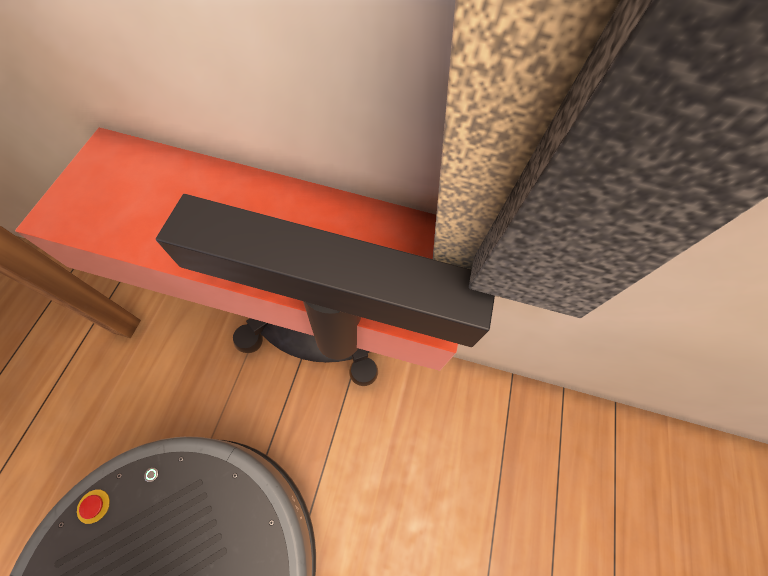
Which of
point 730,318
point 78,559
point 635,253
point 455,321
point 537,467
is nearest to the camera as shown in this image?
point 635,253

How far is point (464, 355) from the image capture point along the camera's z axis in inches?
37.32

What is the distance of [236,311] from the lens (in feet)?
1.63

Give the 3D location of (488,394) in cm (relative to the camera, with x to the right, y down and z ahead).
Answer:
(25.7, 26.2, 94.7)

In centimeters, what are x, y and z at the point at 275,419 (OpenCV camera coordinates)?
(-25.1, 30.4, 89.0)

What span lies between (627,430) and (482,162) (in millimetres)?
980

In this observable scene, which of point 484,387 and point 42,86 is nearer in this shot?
point 42,86

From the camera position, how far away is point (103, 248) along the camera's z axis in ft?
1.44

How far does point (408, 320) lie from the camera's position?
1.067ft

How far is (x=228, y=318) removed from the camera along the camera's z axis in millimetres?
982

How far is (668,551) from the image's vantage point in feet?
2.73

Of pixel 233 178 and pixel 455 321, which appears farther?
pixel 233 178

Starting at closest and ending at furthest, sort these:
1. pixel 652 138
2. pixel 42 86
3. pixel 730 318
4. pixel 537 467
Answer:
pixel 652 138 → pixel 42 86 → pixel 730 318 → pixel 537 467

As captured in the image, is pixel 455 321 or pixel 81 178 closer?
pixel 455 321

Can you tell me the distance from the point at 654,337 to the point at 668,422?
48.9cm

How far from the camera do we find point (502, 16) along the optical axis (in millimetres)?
155

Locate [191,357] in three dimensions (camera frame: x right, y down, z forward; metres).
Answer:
(-0.467, 0.169, 0.935)

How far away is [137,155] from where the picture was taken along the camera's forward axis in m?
0.50

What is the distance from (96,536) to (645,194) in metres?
0.82

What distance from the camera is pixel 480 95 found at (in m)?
0.19

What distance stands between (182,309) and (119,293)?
170mm

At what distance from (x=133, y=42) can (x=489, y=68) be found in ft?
1.25

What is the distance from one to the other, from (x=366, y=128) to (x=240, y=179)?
19.3cm
